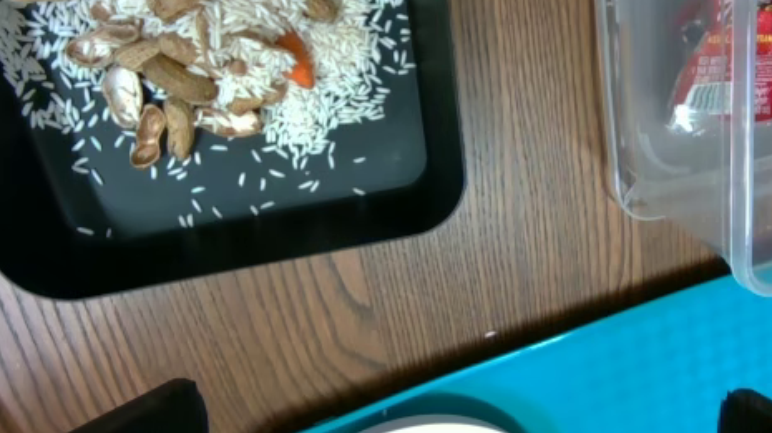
The tray at pixel (32,201) is located 22.7 centimetres from the end effector's fingertips.
